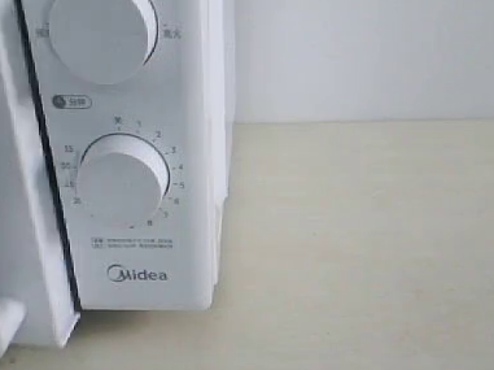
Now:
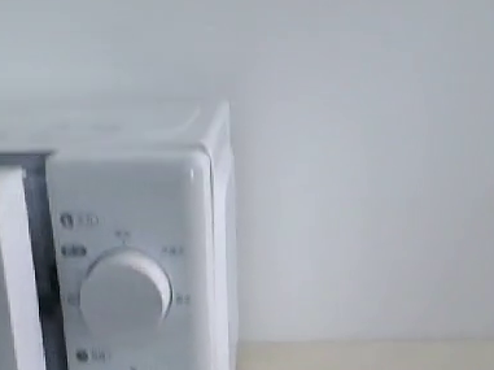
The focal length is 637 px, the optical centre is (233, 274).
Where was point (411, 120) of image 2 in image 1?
out of view
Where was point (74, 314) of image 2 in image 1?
[47, 49]
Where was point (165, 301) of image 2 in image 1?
[150, 35]
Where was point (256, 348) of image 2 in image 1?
[254, 126]
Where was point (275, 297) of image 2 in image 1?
[277, 68]
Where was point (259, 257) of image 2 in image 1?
[261, 19]
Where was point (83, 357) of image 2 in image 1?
[61, 104]
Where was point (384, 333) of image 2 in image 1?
[391, 110]
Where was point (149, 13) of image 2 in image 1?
out of view
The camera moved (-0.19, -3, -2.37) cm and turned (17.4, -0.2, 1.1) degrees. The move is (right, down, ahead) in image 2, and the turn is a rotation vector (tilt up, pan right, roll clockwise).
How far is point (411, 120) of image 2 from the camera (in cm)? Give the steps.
In image 1: out of view, so can't triangulate
Estimated depth ≈ 60.8 cm
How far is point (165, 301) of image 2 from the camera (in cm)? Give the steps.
In image 1: (150, 35)
Lens distortion: small
Corrected for the turn = (150, 35) rotated by (-17.4, 0.2, -1.1) degrees = (155, 240)
Disparity in y = 240 - 301 = -61 px
Pixels from centre = 240 - 274 = -34 px
Depth = (focal length · move down - pixels from centre · move ahead) / disparity = (637 · (-3) - (-34) · (-2.37)) / (-61) = (-1911 - 80.58) / (-61) = -1991.58 / (-61) = 32.6 cm
